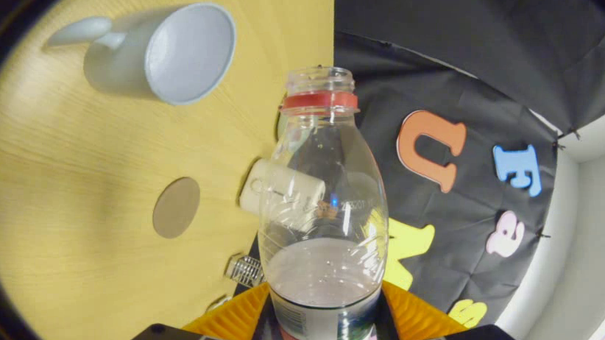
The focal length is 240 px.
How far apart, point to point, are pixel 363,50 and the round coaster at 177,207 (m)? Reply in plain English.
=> approx 0.993 metres
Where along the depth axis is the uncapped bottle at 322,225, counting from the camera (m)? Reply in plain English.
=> It's 0.087 metres away.
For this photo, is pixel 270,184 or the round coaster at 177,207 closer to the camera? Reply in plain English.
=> Looks like pixel 270,184.
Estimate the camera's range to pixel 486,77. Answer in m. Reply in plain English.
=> That's 0.812 metres.
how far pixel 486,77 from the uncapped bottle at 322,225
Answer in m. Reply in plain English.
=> About 1.238 metres.
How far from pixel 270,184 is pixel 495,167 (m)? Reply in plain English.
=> About 1.159 metres, straight-line.
